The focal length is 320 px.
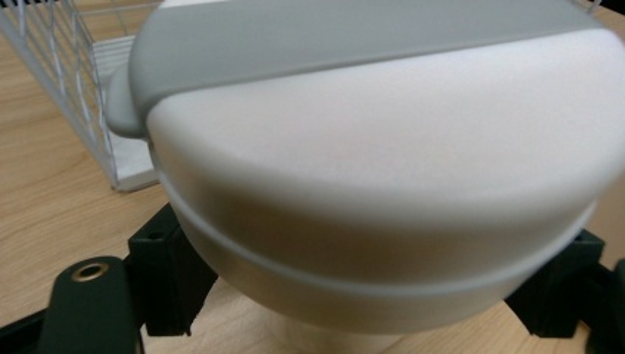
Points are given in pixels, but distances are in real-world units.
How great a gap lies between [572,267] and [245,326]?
0.12 metres

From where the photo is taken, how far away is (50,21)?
6.79 inches

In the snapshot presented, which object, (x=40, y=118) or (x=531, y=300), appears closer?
(x=531, y=300)

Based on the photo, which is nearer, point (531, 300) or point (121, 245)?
point (531, 300)

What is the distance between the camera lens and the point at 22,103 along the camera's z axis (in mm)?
224

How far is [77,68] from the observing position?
0.617 ft

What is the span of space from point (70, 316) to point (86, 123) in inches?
5.52

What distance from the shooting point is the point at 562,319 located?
0.07 m

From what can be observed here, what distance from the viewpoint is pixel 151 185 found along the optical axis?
0.18 metres

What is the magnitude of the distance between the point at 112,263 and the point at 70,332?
0.060 feet

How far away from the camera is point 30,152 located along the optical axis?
0.647 ft

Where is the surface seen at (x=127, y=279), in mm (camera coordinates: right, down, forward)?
(-37, 20, 63)

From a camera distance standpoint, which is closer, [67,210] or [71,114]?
[71,114]

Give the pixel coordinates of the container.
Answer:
(369, 170)

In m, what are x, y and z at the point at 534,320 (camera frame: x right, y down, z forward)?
(0.051, 0.033, 0.074)

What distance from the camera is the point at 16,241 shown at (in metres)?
0.16

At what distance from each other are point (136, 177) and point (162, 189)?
0.02 metres

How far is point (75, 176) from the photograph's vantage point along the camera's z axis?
18.8 cm
